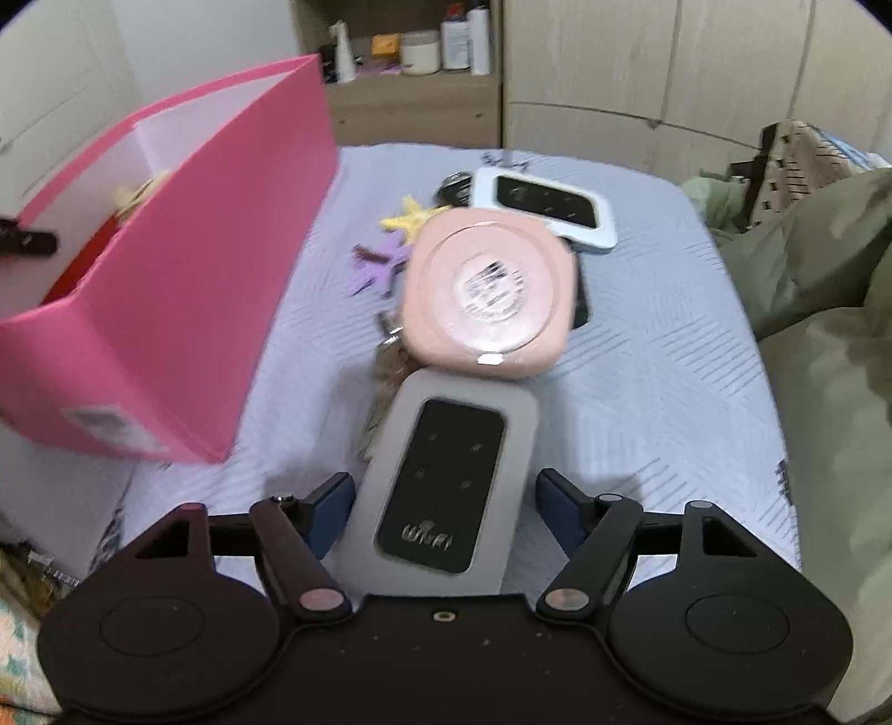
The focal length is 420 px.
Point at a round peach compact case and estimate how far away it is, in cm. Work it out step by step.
Pixel: (490, 280)
Opposite edges: (405, 283), (573, 302)
Span in pixels = sqrt((573 - 405)**2 + (302 - 283)**2) = 169 px
Physical span ~ 6.9 cm
Depth = focal length * physical span / span in pixels = 420 * 6.9 / 169 = 17.1 cm
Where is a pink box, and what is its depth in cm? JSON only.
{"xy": [140, 363], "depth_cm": 11.5}
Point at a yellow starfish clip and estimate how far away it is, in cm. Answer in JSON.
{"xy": [404, 222], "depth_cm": 24.9}
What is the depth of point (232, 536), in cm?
8.2
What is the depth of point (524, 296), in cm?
15.9
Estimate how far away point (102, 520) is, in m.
0.152
